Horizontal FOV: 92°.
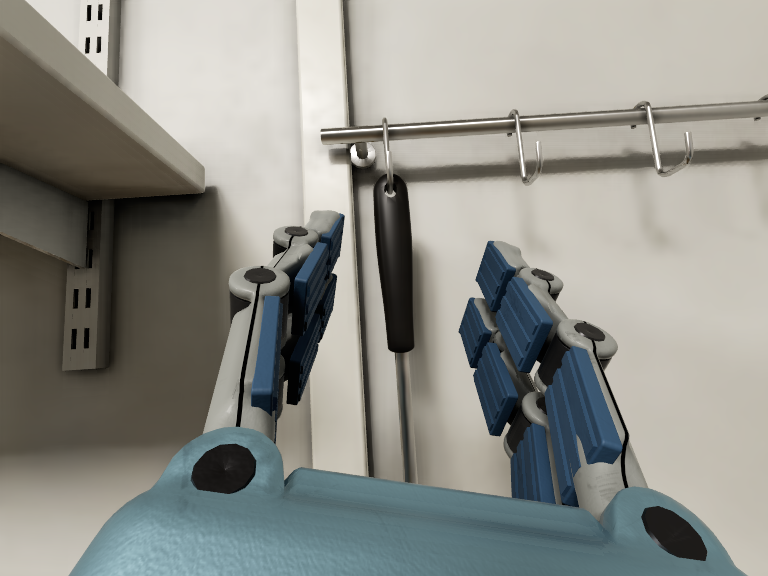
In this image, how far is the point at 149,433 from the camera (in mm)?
294

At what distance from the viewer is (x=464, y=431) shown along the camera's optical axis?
0.292 m

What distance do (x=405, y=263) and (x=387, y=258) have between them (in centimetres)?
1.2

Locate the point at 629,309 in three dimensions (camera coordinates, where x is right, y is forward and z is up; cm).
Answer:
(20.2, 30.4, -1.8)

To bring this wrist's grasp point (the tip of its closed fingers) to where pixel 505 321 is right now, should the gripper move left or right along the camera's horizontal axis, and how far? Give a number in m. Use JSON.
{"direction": "right", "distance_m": 0.032}

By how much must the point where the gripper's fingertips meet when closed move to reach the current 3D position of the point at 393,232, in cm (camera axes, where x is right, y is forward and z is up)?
(-0.3, 9.9, 4.1)

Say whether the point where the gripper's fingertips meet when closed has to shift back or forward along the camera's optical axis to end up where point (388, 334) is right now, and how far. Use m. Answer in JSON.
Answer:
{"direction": "forward", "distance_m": 0.092}

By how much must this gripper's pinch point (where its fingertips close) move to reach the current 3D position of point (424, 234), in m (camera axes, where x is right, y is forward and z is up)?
(0.025, 0.165, 0.049)

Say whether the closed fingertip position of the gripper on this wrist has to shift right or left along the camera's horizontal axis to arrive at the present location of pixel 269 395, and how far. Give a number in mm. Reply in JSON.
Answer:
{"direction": "left", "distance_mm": 29}

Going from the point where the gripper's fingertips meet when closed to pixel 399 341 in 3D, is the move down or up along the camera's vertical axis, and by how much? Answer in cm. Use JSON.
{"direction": "down", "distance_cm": 3.1}

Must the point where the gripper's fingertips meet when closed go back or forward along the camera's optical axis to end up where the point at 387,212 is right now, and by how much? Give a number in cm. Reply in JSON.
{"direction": "forward", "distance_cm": 10.1}

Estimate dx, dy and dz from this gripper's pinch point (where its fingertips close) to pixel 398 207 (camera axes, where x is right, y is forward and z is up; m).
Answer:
(0.001, 0.102, 0.058)

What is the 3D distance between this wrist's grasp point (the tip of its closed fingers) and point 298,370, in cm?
5.5

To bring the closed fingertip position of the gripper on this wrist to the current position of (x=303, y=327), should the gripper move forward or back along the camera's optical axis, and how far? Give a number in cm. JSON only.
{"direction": "back", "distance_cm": 4.3}

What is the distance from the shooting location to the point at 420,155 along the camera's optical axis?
323mm

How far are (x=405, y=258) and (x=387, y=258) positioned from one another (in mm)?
12

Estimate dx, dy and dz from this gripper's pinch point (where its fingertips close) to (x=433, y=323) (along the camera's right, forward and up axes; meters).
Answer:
(0.032, 0.155, -0.025)

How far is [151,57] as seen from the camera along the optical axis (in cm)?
33.8

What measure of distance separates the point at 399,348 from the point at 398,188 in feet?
0.356

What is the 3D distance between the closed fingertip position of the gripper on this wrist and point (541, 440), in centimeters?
7.0
